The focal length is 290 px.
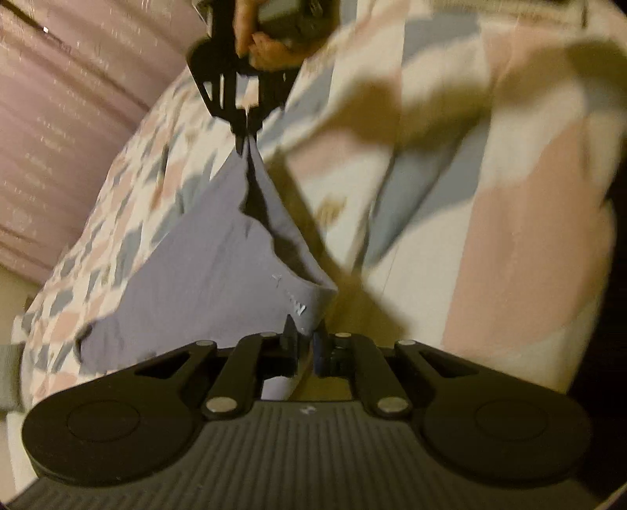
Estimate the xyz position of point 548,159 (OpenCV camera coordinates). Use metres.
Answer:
(0.189, -0.071, 0.163)

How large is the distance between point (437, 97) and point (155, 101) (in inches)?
69.82

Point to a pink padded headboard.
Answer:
(59, 130)

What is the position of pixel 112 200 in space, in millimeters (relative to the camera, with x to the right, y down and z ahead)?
(-704, -181, 872)

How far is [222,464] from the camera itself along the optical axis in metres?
0.042

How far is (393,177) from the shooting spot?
0.251 metres

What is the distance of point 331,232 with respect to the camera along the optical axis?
0.282 meters

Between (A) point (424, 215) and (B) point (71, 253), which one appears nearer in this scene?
(A) point (424, 215)

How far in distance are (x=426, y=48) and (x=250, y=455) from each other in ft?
1.501

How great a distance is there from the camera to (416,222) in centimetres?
22.2

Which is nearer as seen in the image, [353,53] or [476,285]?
[476,285]

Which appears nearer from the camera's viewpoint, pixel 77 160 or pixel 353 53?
pixel 353 53

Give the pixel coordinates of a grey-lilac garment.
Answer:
(204, 275)

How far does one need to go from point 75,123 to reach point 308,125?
1727 millimetres

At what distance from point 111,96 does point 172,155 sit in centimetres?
124.1

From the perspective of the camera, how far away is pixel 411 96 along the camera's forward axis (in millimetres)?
299

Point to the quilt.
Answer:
(490, 196)

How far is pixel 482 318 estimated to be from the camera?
0.165m

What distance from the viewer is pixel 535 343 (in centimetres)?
14.1

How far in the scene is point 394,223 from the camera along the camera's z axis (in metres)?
0.230
